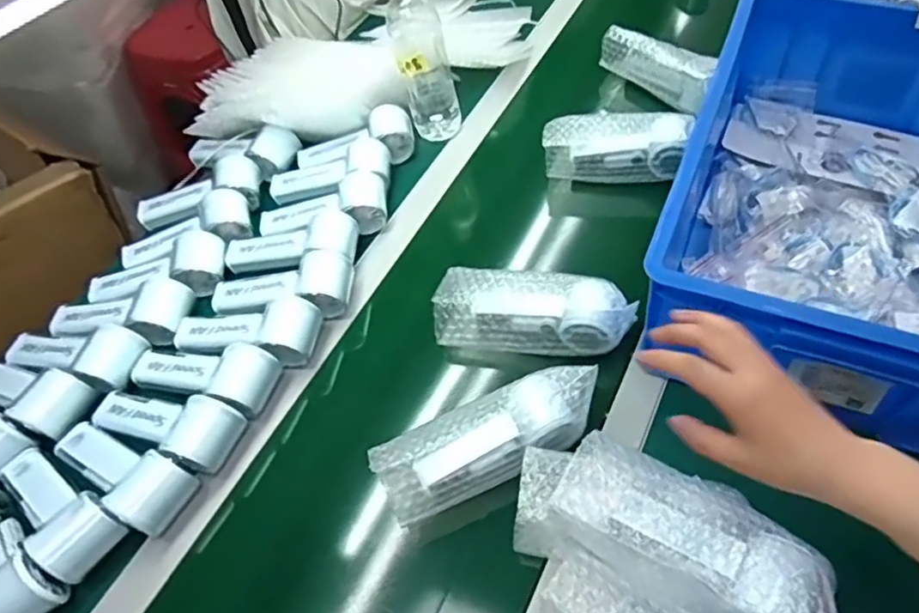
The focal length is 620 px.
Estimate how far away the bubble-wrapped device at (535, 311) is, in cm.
64.6
